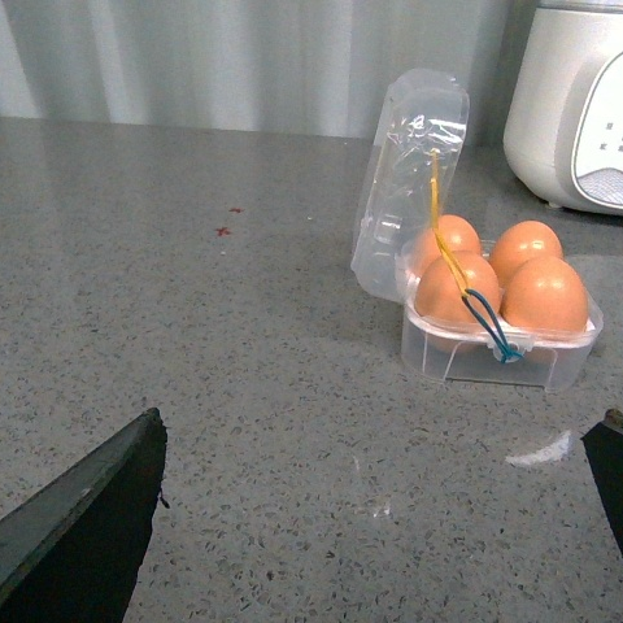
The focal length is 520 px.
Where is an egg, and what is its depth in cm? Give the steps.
Location: (545, 295)
Edge pixels: (504, 290), (587, 295)
Apparent span = sqrt((587 - 504)^2 + (295 - 290)^2) = 83 px
True span: about 4.0 cm
Depth = focal length * true span / apparent span = 520 * 4.0 / 83 = 25.1 cm
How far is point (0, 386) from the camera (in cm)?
24.9
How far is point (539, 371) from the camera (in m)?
0.26
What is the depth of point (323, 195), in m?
0.51
